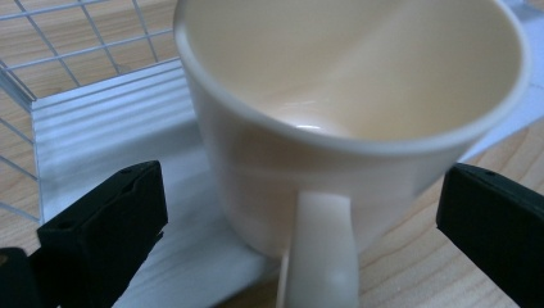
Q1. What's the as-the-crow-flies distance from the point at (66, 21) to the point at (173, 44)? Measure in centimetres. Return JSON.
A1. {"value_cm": 10.2}

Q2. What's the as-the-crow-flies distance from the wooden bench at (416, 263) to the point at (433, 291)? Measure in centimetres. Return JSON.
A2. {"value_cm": 1.4}

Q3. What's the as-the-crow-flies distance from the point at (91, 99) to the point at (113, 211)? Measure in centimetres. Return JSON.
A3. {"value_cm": 13.6}

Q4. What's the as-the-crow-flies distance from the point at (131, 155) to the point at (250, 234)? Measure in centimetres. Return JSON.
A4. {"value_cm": 8.1}

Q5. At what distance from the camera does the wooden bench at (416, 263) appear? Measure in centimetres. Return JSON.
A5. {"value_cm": 13.9}

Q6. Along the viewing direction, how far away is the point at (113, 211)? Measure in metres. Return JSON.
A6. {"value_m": 0.064}

